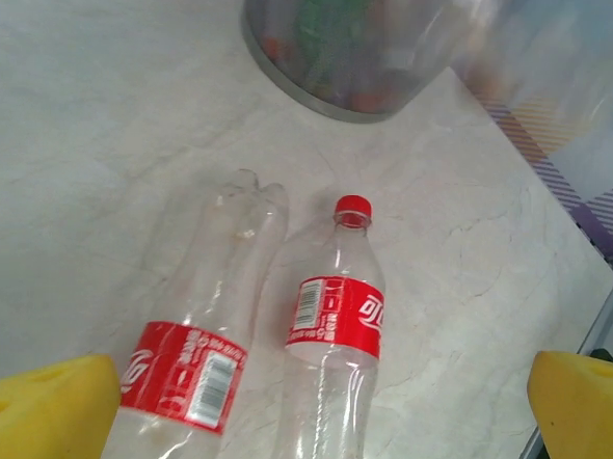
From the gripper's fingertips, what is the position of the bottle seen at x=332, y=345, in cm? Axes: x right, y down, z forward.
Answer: (0.8, 4.0, 15.6)
